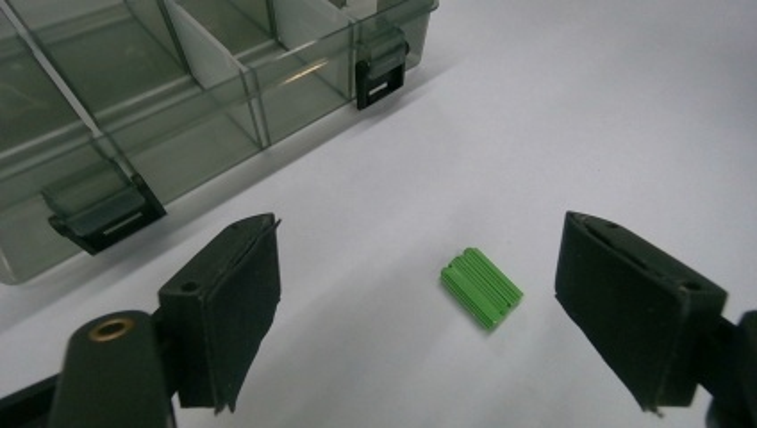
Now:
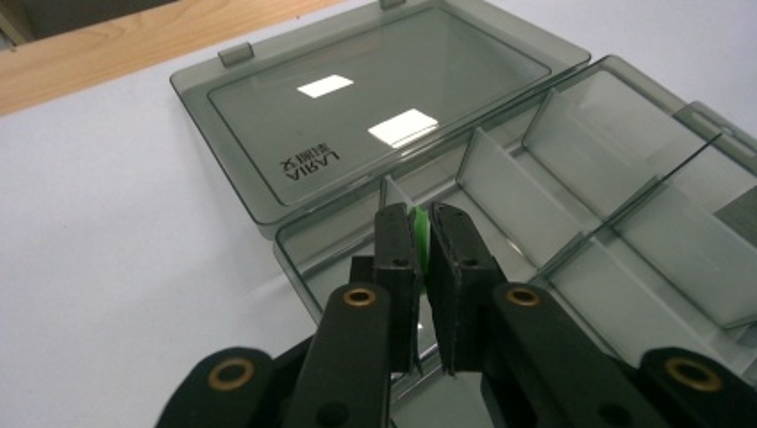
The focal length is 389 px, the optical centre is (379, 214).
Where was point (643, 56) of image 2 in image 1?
out of view
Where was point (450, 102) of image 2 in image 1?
out of view
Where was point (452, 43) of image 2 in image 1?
out of view
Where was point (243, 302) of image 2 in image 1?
out of view
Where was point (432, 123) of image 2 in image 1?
out of view
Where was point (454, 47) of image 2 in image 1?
out of view
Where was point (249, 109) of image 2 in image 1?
out of view
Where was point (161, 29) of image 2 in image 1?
out of view
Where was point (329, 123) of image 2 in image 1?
out of view
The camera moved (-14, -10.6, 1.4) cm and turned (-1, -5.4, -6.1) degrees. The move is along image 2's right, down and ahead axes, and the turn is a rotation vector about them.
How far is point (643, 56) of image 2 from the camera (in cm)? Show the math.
Same point in image 1: out of view, so can't triangulate
Depth ≈ 26.8 cm
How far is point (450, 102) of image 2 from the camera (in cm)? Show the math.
Same point in image 1: out of view, so can't triangulate
Depth ≈ 22.6 cm
